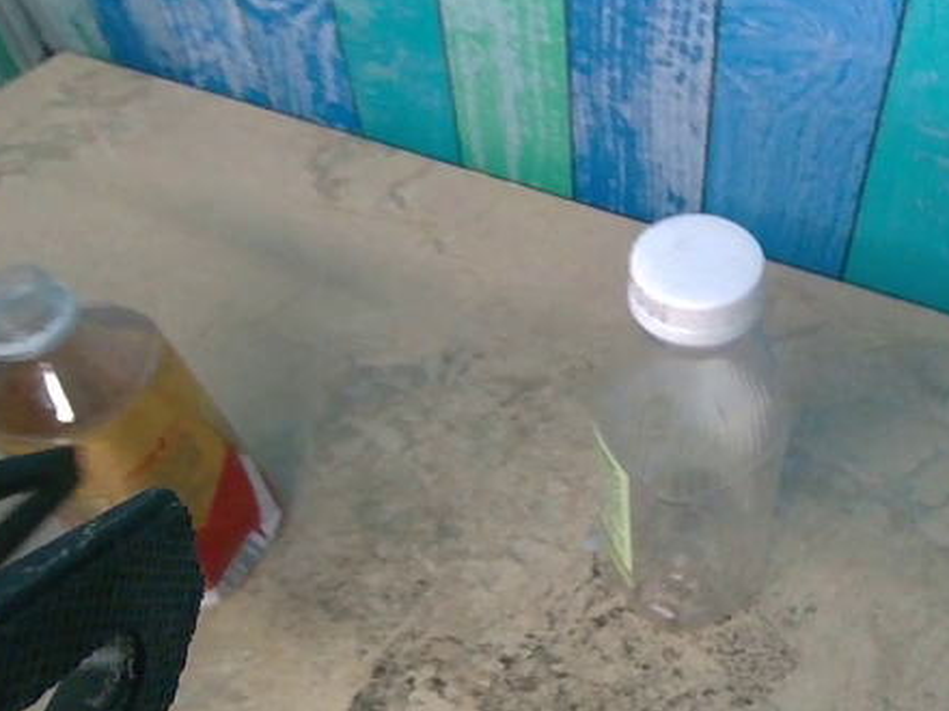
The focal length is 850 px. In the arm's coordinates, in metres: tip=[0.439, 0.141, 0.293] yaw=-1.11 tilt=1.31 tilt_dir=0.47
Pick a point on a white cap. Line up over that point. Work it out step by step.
White cap: at (695, 274)
Spot straight below the gripper: below the image
Offset right in the image: about 0.024 m
Offset up in the image: about 0.124 m
Image right, in the arm's axes = (cos(yaw), sin(yaw)) = (cos(-1.11), sin(-1.11)) = (0.445, -0.896)
Image up, in the arm's axes = (-sin(yaw), cos(yaw)) = (0.896, 0.445)
Move = offset right * image right + offset up * image up = 0.024 * (0.445, -0.896) + 0.124 * (0.896, 0.445) = (0.122, 0.034) m
Goal = tip + move = (0.439, 0.141) + (0.122, 0.034) = (0.561, 0.175) m
Length of the move = sqrt(0.122^2 + 0.034^2) = 0.127 m
Lined up already (within 0.02 m)? 0.127 >= 0.02, so no
